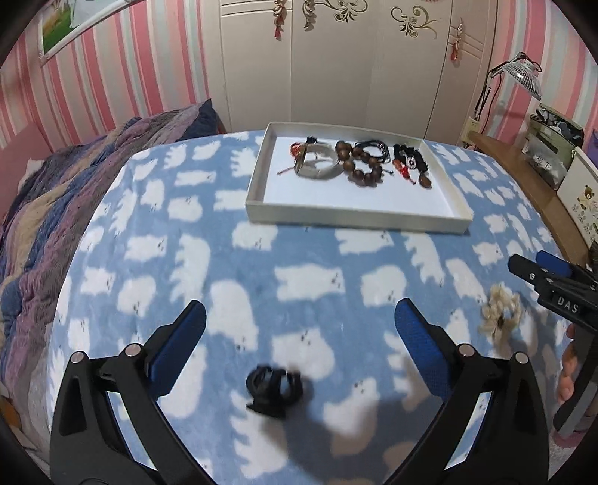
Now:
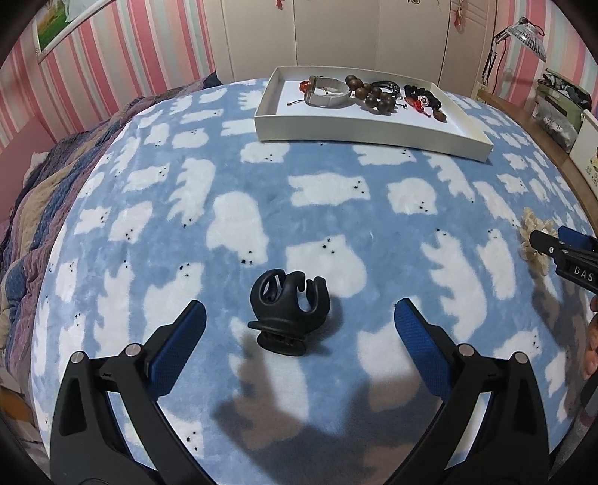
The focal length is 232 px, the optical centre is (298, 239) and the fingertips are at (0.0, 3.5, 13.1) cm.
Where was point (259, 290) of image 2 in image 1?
[252, 381]
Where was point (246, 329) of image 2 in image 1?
[242, 400]
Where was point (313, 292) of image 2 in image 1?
[291, 384]
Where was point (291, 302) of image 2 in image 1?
[275, 390]
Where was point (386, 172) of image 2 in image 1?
[363, 261]
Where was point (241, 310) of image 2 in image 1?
[238, 386]
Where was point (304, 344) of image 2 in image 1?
[285, 413]
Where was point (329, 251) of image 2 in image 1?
[307, 342]
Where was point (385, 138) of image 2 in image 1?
[366, 222]
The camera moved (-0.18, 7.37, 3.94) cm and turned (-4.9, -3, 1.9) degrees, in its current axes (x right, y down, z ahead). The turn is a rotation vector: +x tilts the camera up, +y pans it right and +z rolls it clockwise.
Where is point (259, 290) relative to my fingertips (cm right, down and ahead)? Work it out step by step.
Same point in image 1: (252, 381)
Lens distortion: too large to triangulate
Depth ≈ 13.5 cm
Right of the camera = (x - centre x) × depth / focal length = (259 - 298) × 13.5 / 232 = -2.3 cm
Down from the camera = (y - centre y) × depth / focal length = (290 - 239) × 13.5 / 232 = 3.0 cm
From the fingertips = (right, down, depth) - fingertips = (-2.3, 3.0, 13.5) - (0.0, 3.5, 13.1) = (-2.3, -0.5, 0.4) cm
If I closed now, would that point be between the fingertips? maybe
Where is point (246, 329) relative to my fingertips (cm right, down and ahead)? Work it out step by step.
Same point in image 1: (242, 400)
Lens distortion: too large to triangulate
Depth ≈ 14.8 cm
Right of the camera ≈ -3.6 cm
Down from the camera ≈ 6.3 cm
From the fingertips = (right, down, depth) - fingertips = (-3.6, 6.3, 14.8) - (0.0, 3.5, 13.1) = (-3.6, 2.8, 1.7) cm
If I closed now, would that point be between the fingertips? no
